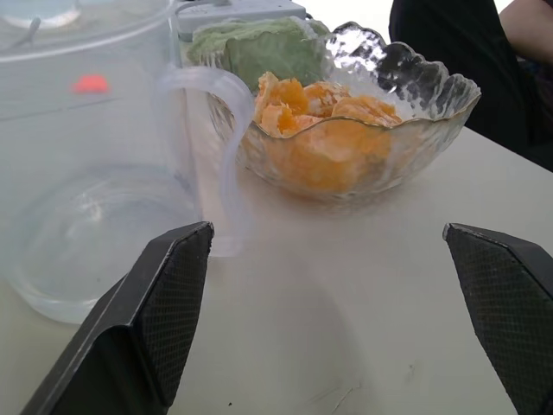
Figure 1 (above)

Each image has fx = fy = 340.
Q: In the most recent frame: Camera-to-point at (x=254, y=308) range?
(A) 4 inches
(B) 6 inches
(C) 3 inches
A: B
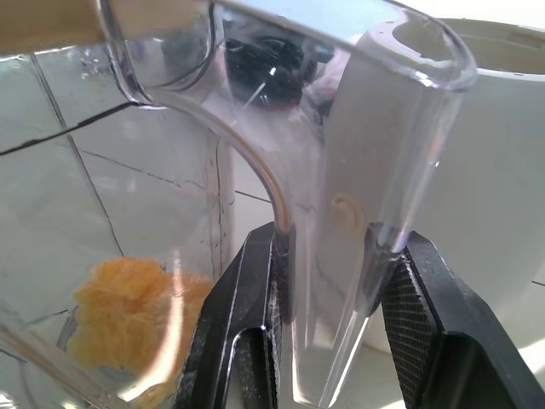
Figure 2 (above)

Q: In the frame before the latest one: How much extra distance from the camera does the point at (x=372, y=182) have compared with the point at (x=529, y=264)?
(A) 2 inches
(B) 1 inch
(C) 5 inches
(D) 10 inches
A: C
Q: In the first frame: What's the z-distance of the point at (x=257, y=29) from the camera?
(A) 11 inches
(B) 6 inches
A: A
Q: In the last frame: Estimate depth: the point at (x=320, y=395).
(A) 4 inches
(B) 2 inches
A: A
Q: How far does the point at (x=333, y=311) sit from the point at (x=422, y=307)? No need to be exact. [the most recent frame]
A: 1 inch.
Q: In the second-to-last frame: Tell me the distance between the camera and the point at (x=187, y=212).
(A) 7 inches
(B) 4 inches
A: A
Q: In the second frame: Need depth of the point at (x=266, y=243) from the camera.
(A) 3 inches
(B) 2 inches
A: A
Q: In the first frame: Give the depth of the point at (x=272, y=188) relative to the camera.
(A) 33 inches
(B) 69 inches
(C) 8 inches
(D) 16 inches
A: C
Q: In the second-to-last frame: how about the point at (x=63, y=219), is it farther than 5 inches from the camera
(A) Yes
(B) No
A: A
